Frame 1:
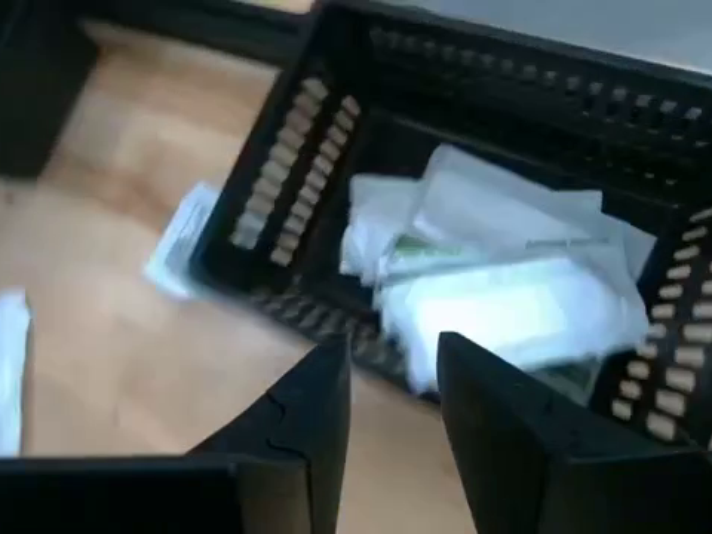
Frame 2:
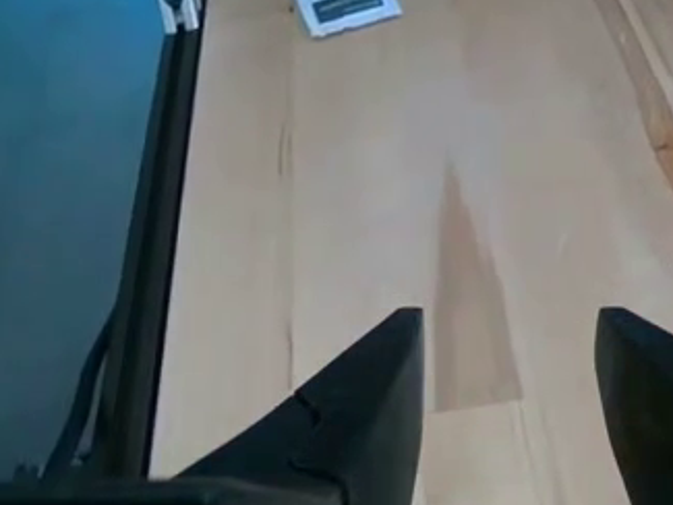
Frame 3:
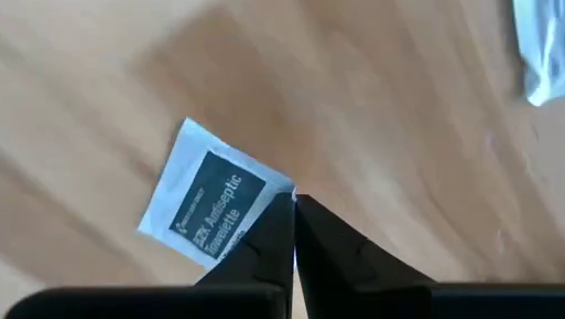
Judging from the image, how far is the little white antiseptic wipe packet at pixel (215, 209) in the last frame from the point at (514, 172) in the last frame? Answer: 10.1 cm
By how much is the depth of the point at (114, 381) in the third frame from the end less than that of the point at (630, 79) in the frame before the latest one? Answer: 8.2 cm
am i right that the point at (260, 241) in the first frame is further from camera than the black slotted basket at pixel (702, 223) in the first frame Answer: yes
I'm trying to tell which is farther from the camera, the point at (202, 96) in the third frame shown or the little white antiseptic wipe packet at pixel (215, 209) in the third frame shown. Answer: the little white antiseptic wipe packet at pixel (215, 209) in the third frame shown
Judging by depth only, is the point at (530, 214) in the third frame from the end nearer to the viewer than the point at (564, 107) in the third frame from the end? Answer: no
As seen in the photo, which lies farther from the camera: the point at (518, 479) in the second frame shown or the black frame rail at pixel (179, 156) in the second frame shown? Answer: the black frame rail at pixel (179, 156) in the second frame shown
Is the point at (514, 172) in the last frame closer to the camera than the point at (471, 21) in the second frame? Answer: yes
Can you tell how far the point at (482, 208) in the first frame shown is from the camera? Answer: 17.5 cm
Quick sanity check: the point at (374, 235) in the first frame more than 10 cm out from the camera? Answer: yes
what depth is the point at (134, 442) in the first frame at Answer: 20.4 cm
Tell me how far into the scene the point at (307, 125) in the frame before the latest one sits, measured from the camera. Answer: 32.4 cm
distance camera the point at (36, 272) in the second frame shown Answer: 31.3 cm
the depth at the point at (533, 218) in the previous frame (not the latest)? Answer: 26.6 cm
